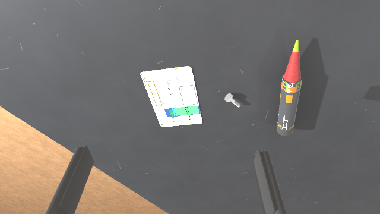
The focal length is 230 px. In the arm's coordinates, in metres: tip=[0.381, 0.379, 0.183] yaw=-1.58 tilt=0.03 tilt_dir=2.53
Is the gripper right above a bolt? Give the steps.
Bolt: pixel (230, 98)
Spot straight below the gripper: (183, 57)
Gap right in the picture ≈ 0.051 m
Gap up in the picture ≈ -0.043 m
Picture right, in the arm's axes = (cos(yaw), sin(yaw)) = (cos(-1.58), sin(-1.58)) = (-0.009, -1.000)
Picture up, in the arm's axes = (-sin(yaw), cos(yaw)) = (1.000, -0.009)
Move = gap right × picture right + gap up × picture up = 0.051 × (-0.009, -1.000) + (-0.043) × (1.000, -0.009) = (-0.043, -0.051) m
New position = tip + move = (0.381, 0.379) + (-0.043, -0.051) = (0.338, 0.328) m
Distance to move = √((-0.043)² + (-0.051)²) = 0.067 m
Lined up (within 0.02 m)? 0.067 ≥ 0.02, so no
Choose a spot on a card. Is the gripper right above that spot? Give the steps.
Card: pixel (173, 95)
Spot straight below the gripper: (183, 57)
Gap right in the picture ≈ -0.012 m
Gap up in the picture ≈ -0.049 m
Picture right, in the arm's axes = (cos(yaw), sin(yaw)) = (cos(-1.58), sin(-1.58)) = (-0.009, -1.000)
Picture up, in the arm's axes = (-sin(yaw), cos(yaw)) = (1.000, -0.009)
Move = gap right × picture right + gap up × picture up = -0.012 × (-0.009, -1.000) + (-0.049) × (1.000, -0.009) = (-0.049, 0.012) m
New position = tip + move = (0.381, 0.379) + (-0.049, 0.012) = (0.332, 0.391) m
Distance to move = √((-0.049)² + 0.012²) = 0.050 m
Lined up (within 0.02 m)? 0.050 ≥ 0.02, so no
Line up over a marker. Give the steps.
Marker: pixel (290, 94)
Spot straight below the gripper: (183, 57)
Gap right in the picture ≈ 0.107 m
Gap up in the picture ≈ -0.027 m
Picture right, in the arm's axes = (cos(yaw), sin(yaw)) = (cos(-1.58), sin(-1.58)) = (-0.009, -1.000)
Picture up, in the arm's axes = (-sin(yaw), cos(yaw)) = (1.000, -0.009)
Move = gap right × picture right + gap up × picture up = 0.107 × (-0.009, -1.000) + (-0.027) × (1.000, -0.009) = (-0.028, -0.107) m
New position = tip + move = (0.381, 0.379) + (-0.028, -0.107) = (0.353, 0.272) m
Distance to move = √((-0.028)² + (-0.107)²) = 0.111 m
Already lined up (within 0.02 m)? 0.111 ≥ 0.02, so no
